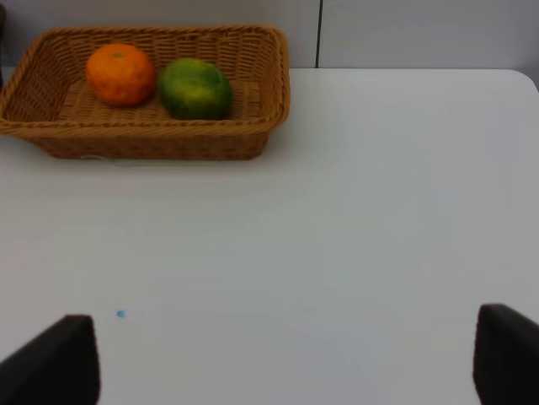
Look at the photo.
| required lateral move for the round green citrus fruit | left |
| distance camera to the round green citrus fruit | 53 cm |
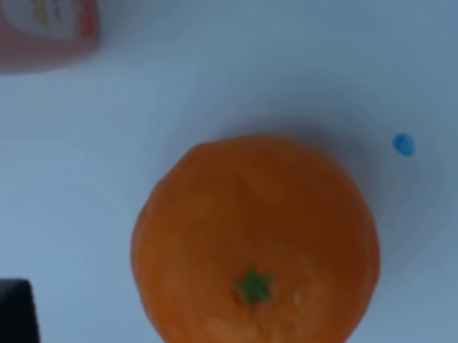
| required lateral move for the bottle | left |
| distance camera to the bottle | 15 cm |
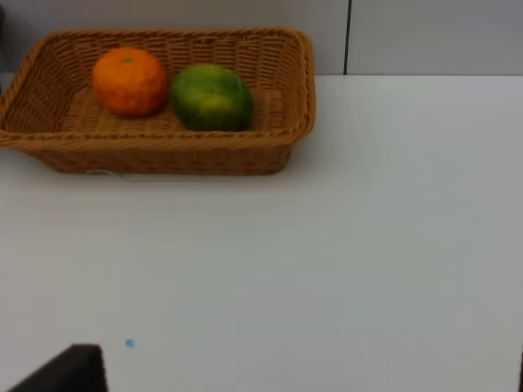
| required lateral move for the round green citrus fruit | left |
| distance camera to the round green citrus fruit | 53 cm |
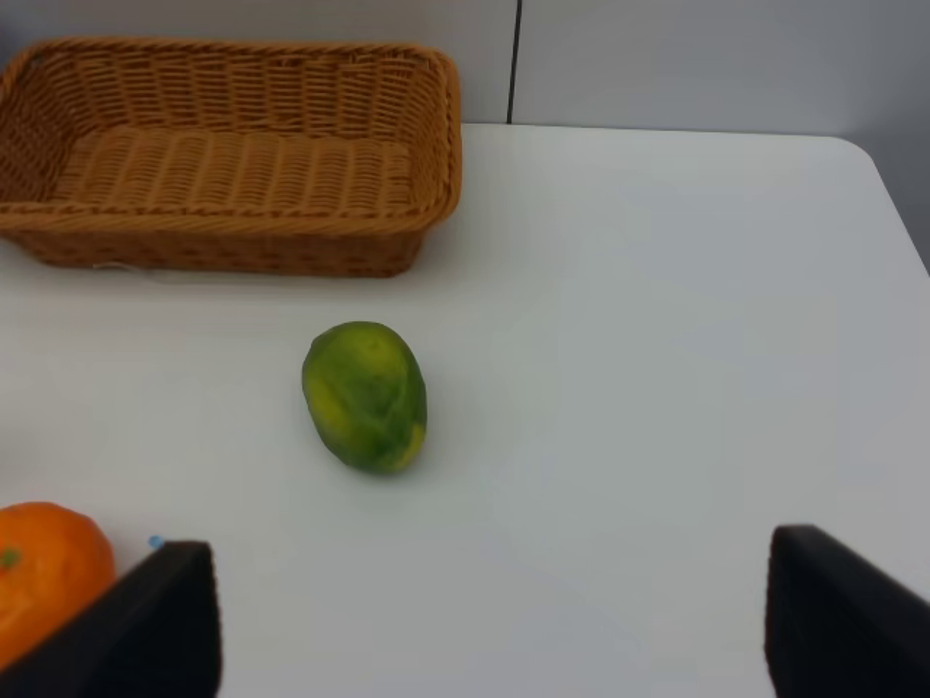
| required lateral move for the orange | left |
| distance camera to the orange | 36 cm |
